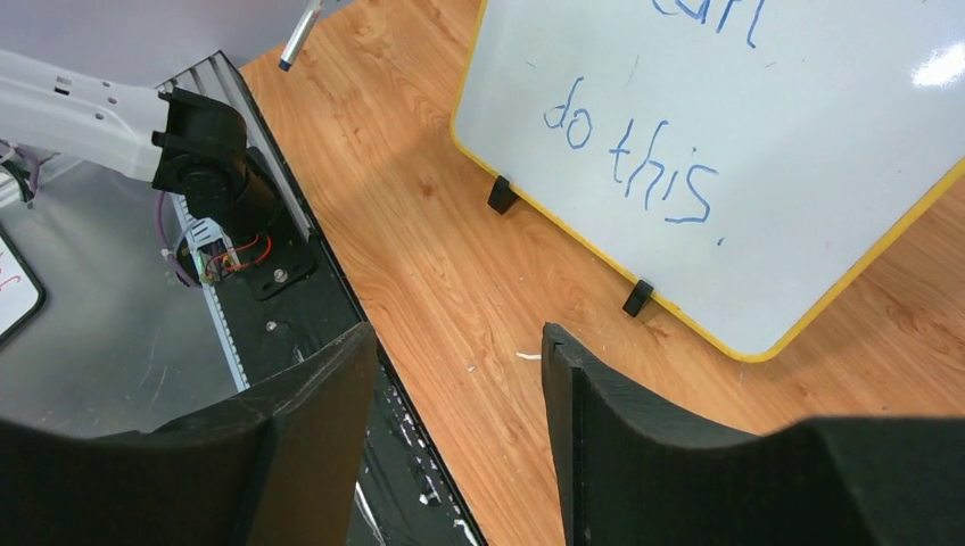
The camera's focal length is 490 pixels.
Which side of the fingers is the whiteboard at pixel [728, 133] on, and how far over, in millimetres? right: 169
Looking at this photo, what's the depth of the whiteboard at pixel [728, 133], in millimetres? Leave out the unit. 317
